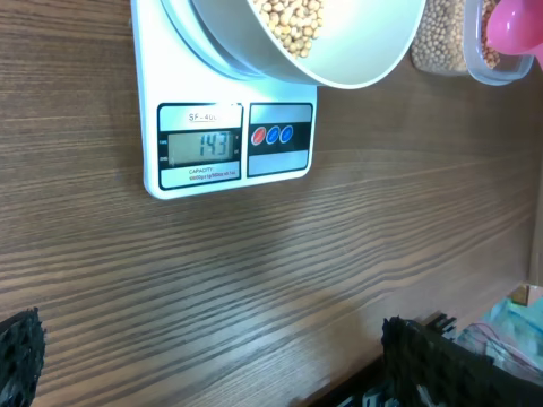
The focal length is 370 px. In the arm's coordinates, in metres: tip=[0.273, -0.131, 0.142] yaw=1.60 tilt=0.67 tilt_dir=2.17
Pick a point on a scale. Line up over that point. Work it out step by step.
Scale: at (227, 118)
Spot straight below the gripper: (77, 233)
Error right in the picture ≈ 0.097 m
Error up in the picture ≈ 0.076 m
Picture right, in the arm's axes = (cos(yaw), sin(yaw)) = (cos(1.60), sin(1.60)) = (-0.029, 1.000)
Picture up, in the arm's axes = (-sin(yaw), cos(yaw)) = (-1.000, -0.029)
Move = error right · picture right + error up · picture up = 0.097 · (-0.029, 1.000) + 0.076 · (-1.000, -0.029) = (-0.079, 0.095) m
Goal = tip + move = (0.273, -0.131) + (-0.079, 0.095) = (0.194, -0.036) m
Length of the move = √((-0.079)² + 0.095²) = 0.124 m
Lined up before the move (within 0.02 m)? 0.124 ≥ 0.02, so no
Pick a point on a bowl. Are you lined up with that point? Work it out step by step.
Bowl: at (361, 45)
Spot straight below the gripper: (77, 233)
Error right in the picture ≈ 0.167 m
Error up in the picture ≈ 0.123 m
Picture right, in the arm's axes = (cos(yaw), sin(yaw)) = (cos(1.60), sin(1.60)) = (-0.029, 1.000)
Picture up, in the arm's axes = (-sin(yaw), cos(yaw)) = (-1.000, -0.029)
Move = error right · picture right + error up · picture up = 0.167 · (-0.029, 1.000) + 0.123 · (-1.000, -0.029) = (-0.128, 0.163) m
Goal = tip + move = (0.273, -0.131) + (-0.128, 0.163) = (0.145, 0.032) m
Length of the move = √((-0.128)² + 0.163²) = 0.207 m
Lined up (within 0.02 m)? 0.207 ≥ 0.02, so no
